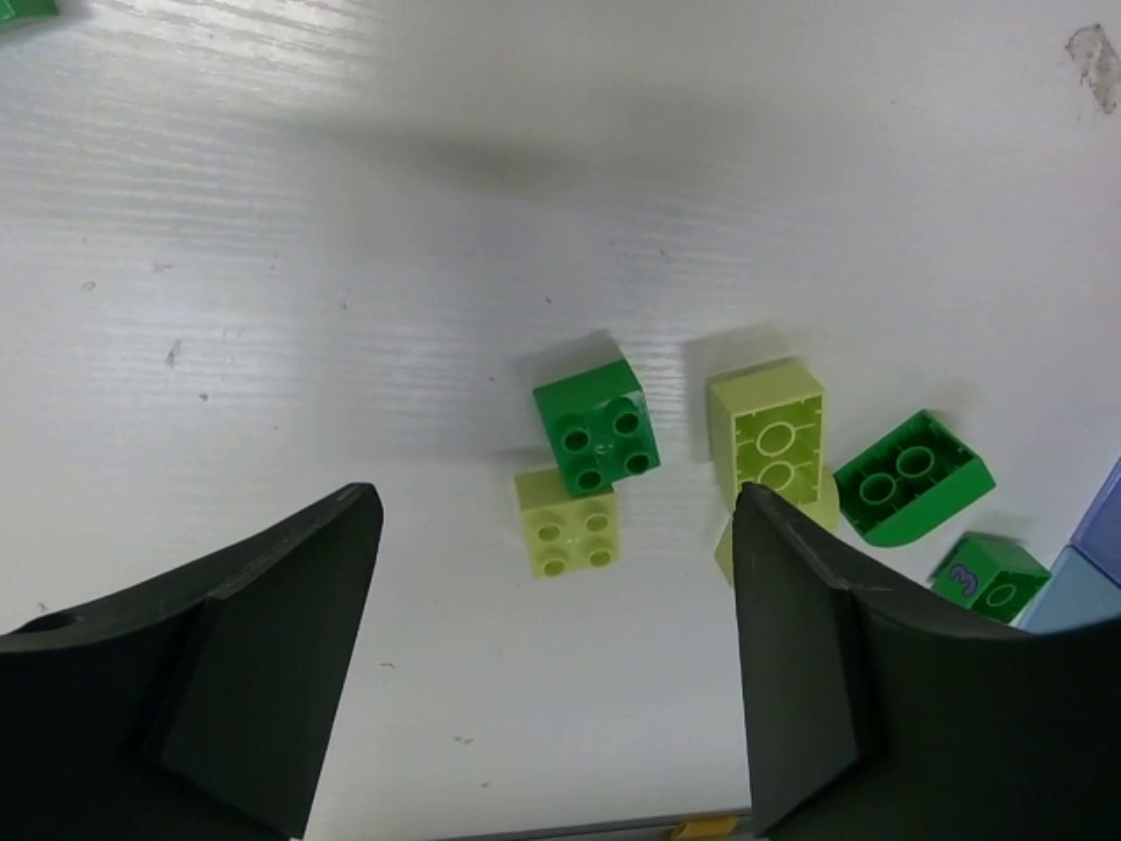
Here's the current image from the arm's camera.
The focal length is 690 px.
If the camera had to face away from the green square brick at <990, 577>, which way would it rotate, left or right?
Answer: left
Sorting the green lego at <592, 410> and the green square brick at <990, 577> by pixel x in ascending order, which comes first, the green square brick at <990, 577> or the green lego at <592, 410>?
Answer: the green lego
